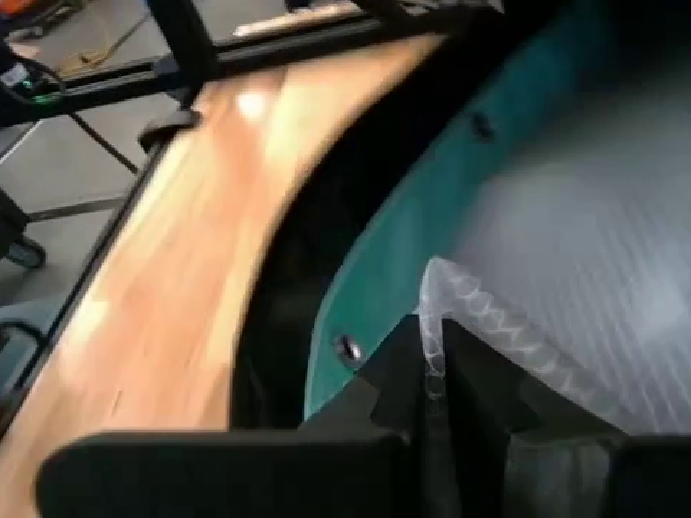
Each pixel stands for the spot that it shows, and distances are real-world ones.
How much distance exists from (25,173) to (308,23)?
87.44 inches

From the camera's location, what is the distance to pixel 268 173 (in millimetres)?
362

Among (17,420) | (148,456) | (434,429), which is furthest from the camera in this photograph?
(17,420)

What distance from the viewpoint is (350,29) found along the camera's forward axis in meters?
0.494

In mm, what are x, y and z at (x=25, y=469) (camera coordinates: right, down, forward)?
(-145, 96, 226)

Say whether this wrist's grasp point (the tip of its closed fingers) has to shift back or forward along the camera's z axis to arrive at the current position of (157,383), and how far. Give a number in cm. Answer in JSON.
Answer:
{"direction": "forward", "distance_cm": 13.4}

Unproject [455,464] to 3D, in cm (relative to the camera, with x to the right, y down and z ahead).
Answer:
(2.0, 3.6, 8.2)

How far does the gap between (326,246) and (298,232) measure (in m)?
0.023

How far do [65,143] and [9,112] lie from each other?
6.913 ft

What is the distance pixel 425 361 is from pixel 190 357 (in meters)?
0.193

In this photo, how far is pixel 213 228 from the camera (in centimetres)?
32.7

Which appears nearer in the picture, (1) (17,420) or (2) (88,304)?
(1) (17,420)

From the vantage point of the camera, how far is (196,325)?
263 mm

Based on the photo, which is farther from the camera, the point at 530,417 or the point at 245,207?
the point at 245,207

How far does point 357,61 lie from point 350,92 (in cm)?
6.8

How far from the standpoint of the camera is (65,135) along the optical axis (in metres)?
2.456

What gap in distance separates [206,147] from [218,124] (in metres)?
0.038

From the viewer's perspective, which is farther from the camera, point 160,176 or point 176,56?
point 176,56

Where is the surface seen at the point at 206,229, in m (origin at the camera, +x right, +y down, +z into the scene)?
(-0.093, -0.020, 0.328)

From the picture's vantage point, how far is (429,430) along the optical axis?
8.5 cm

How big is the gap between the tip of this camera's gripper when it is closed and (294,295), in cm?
15.5

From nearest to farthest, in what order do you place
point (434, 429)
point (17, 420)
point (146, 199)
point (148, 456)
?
point (148, 456) → point (434, 429) → point (17, 420) → point (146, 199)

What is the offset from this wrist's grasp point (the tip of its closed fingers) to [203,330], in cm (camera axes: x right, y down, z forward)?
(-9.6, 2.0, 15.3)

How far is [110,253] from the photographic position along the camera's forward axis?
1.105 feet

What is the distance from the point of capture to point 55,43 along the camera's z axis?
12.022ft

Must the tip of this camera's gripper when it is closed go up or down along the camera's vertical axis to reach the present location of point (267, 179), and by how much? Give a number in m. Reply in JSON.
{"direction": "up", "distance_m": 0.078}

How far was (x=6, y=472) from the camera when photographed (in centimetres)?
22.7
